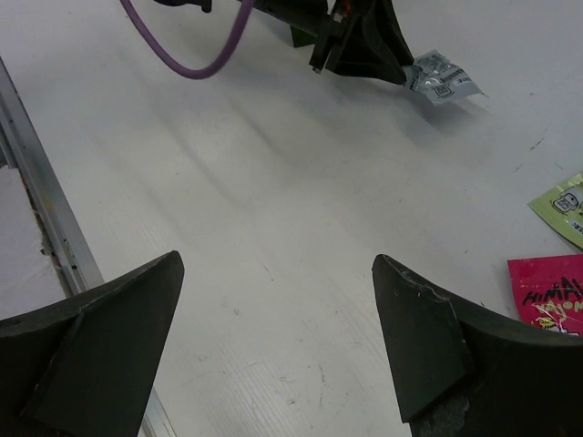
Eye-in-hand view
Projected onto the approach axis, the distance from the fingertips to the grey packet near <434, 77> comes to 0.26 metres.
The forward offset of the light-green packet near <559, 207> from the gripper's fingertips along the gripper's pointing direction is 0.15 metres.
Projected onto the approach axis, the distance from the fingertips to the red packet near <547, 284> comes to 0.07 metres.
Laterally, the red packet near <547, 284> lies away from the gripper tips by 0.23 metres to the right.
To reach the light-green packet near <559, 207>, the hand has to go right.
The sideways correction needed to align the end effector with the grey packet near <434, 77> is 0.15 metres to the right.
